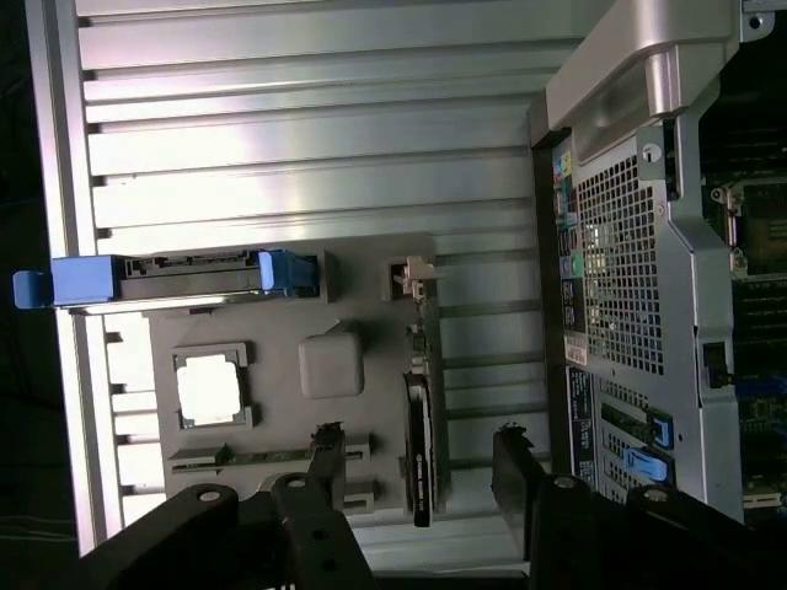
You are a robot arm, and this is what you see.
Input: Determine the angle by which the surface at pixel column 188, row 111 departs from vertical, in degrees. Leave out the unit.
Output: 90
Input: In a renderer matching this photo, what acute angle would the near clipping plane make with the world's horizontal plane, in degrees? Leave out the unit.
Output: 1
